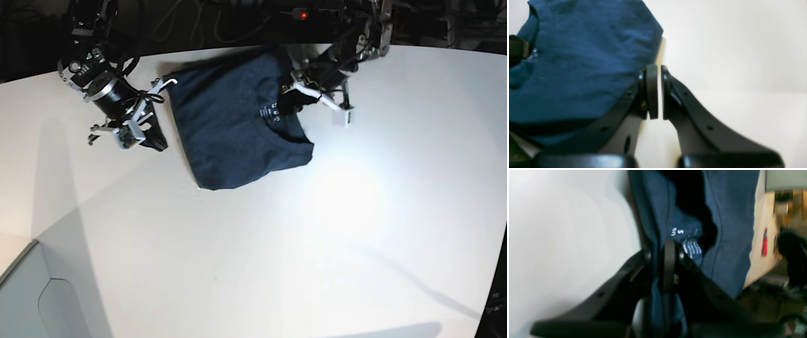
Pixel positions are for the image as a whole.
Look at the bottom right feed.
> Quick check: how far is the spot at pixel (793,186) from the spot at pixel (799,177), in centimeters? Tell me briefly.
Straight line: 2.8 cm.
> How far away from the viewer does the spot at pixel (793,186) sit, in centimeters? Answer in a sentence.
It's roughly 40.3 cm from the lens.
> Work out how far the spot at pixel (799,177) is from the camera's viewpoint. Report lengths in centimeters. Tell me briefly.
Looks like 39.1 cm.
